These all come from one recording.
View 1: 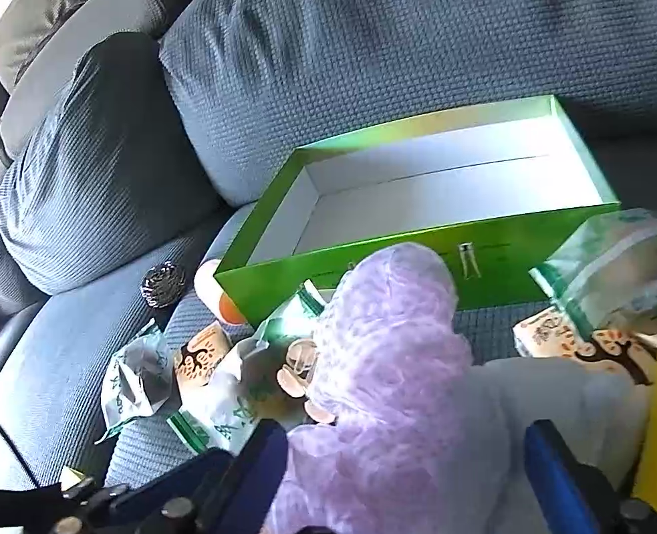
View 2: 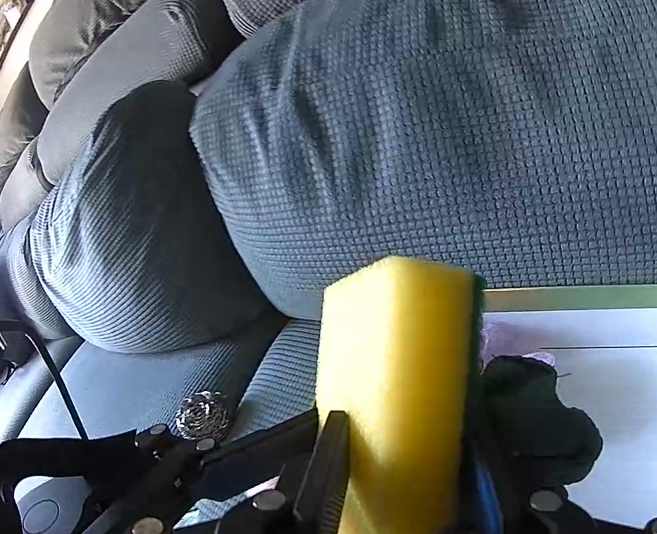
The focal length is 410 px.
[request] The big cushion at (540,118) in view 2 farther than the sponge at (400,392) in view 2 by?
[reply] Around 132 mm, I think.
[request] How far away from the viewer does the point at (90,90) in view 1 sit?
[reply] About 462 mm.
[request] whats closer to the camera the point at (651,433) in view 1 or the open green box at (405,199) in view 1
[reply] The point at (651,433) in view 1 is nearer the lens.
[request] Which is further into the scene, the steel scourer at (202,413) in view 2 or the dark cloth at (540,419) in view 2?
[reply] The steel scourer.
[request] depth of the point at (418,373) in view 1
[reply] Looks like 103 mm.
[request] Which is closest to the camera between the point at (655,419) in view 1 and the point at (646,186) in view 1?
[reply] the point at (655,419) in view 1
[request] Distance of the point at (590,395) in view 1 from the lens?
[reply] Looks like 107 mm.
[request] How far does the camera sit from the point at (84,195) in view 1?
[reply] Maybe 538 mm.
